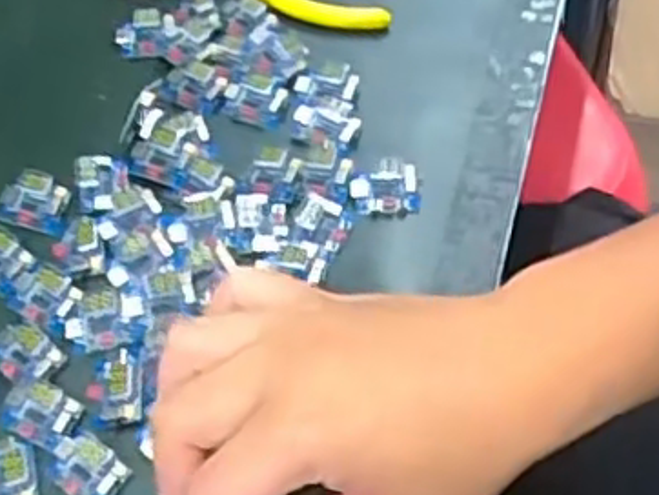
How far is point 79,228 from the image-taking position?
0.465m

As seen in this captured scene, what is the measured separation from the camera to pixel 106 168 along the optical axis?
48.5 centimetres

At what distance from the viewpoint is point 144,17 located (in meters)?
0.534

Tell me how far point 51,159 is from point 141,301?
0.107m

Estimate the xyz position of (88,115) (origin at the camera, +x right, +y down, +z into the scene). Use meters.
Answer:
(-0.119, -0.065, 0.515)

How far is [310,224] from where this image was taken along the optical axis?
0.461 m

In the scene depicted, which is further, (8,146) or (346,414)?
(8,146)

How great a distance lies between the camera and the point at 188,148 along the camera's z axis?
1.572 ft

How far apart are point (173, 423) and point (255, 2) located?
25.7 cm

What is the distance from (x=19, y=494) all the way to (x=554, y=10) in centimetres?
34.9

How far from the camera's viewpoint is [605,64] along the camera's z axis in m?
1.040

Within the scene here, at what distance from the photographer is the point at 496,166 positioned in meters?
0.485

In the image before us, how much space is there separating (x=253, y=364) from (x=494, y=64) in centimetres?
23.6

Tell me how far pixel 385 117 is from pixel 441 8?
8.4 cm

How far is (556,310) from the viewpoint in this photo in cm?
36.3

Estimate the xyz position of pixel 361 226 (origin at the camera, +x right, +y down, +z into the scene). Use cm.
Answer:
(1.4, -1.0, 46.3)

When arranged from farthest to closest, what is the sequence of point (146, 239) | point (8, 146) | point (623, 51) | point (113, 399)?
point (623, 51) → point (8, 146) → point (146, 239) → point (113, 399)

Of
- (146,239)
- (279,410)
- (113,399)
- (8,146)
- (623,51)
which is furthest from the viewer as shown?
(623,51)

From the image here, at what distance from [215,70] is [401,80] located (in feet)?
0.298

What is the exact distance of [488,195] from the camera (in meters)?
0.477

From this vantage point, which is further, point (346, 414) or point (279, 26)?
point (279, 26)

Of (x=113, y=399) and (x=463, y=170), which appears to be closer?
(x=113, y=399)

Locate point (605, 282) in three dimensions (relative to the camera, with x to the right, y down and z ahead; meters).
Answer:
(0.096, 0.012, 0.368)
